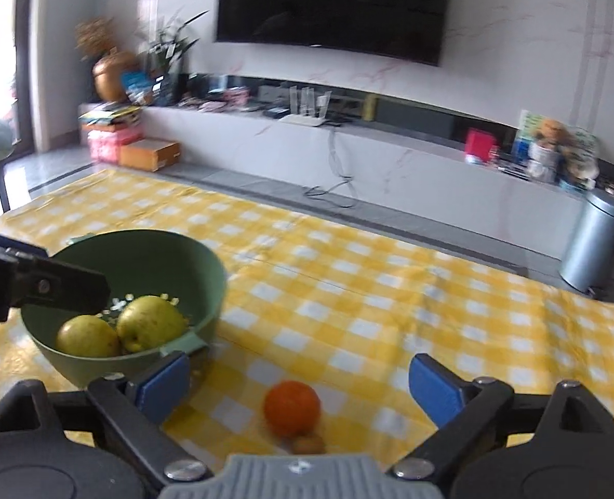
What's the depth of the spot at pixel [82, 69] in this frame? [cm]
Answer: 226.7 cm.
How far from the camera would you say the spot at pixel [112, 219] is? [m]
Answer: 0.582 m.
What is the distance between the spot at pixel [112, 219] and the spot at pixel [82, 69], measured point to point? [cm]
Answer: 247.9 cm.
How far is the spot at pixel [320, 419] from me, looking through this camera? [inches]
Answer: 12.0 in.
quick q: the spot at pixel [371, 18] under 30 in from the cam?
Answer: No.
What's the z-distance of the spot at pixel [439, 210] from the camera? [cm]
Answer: 169.1 cm.
